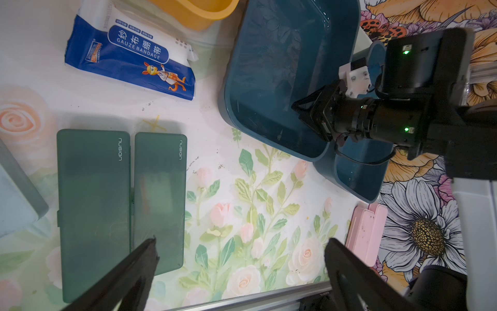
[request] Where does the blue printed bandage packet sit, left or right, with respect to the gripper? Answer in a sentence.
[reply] The blue printed bandage packet is positioned to the gripper's left.
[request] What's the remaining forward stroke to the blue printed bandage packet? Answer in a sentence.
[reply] The along-axis distance from the fingertips to the blue printed bandage packet works out to 171 mm.
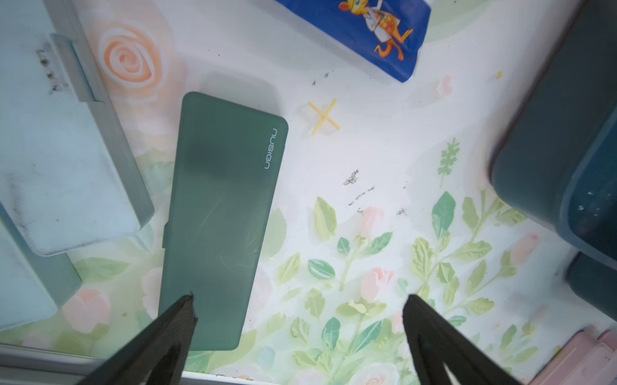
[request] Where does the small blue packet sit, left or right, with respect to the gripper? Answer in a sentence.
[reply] The small blue packet is positioned to the gripper's right.
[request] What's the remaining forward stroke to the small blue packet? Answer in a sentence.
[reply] The along-axis distance from the fingertips to the small blue packet works out to 112 mm.
